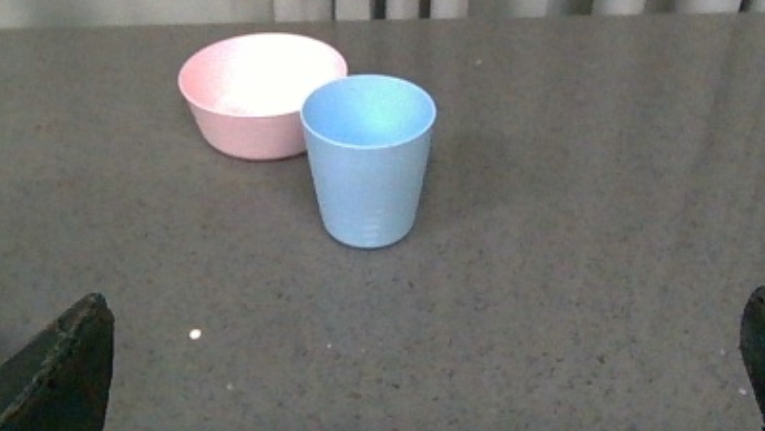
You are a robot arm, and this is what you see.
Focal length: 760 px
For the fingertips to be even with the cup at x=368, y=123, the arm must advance 33.5 cm.
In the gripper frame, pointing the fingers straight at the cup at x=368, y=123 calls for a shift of 0.6 cm to the left and 15.5 cm down.
